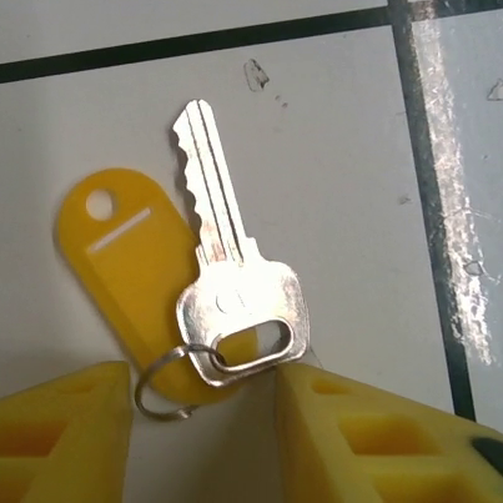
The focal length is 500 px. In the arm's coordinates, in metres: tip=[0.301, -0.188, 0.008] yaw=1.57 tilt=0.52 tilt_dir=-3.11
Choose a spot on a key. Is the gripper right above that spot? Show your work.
Key: pixel (241, 291)
Where the gripper would land: (203, 386)
Offset right in the picture ≈ 0.008 m
Offset up in the picture ≈ 0.018 m
Picture right, in the arm's axes = (cos(yaw), sin(yaw)) = (cos(1.57), sin(1.57)) = (0.001, 1.000)
Picture up, in the arm's axes = (-sin(yaw), cos(yaw)) = (-1.000, 0.001)
Move = offset right · picture right + offset up · picture up = 0.008 · (0.001, 1.000) + 0.018 · (-1.000, 0.001) = (-0.018, 0.008) m
Goal = tip + move = (0.301, -0.188) + (-0.018, 0.008) = (0.283, -0.180) m
Distance to move = √((-0.018)² + 0.008²) = 0.01970 m
Lined up (within 0.02 m)? 0.01970 < 0.02, so yes
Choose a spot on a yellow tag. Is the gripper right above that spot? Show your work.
Yellow tag: pixel (132, 258)
Where the gripper would land: (203, 386)
Offset right in the picture ≈ -0.013 m
Offset up in the picture ≈ 0.025 m
Picture right, in the arm's axes = (cos(yaw), sin(yaw)) = (cos(1.57), sin(1.57)) = (0.001, 1.000)
Picture up, in the arm's axes = (-sin(yaw), cos(yaw)) = (-1.000, 0.001)
Move = offset right · picture right + offset up · picture up = -0.013 · (0.001, 1.000) + 0.025 · (-1.000, 0.001) = (-0.025, -0.013) m
Goal = tip + move = (0.301, -0.188) + (-0.025, -0.013) = (0.276, -0.201) m
Distance to move = √((-0.025)² + (-0.013)²) = 0.028 m
Lined up (within 0.02 m)? 0.028 ≥ 0.02, so no
